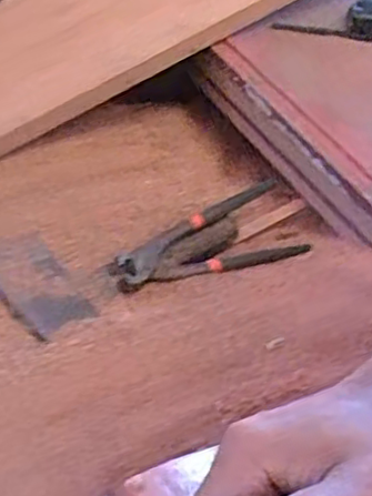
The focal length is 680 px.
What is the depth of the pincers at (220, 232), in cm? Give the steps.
Edges: (112, 266), (275, 187)
True size ~ 16.6 cm
Apparent size = sqrt((275 - 112)**2 + (266 - 187)**2) = 181 px
Distance = focal length * true size / apparent size = 680 * 16.6 / 181 = 62.4 cm
